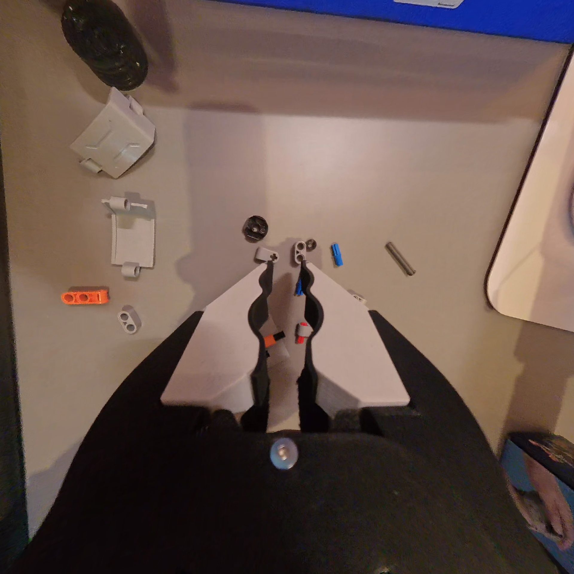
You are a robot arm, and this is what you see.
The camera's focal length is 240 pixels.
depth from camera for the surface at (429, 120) 16.9cm
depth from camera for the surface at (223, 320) 8.8cm
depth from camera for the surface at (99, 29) 12.1cm
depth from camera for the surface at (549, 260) 20.1cm
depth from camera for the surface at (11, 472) 16.0cm
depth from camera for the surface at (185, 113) 14.6cm
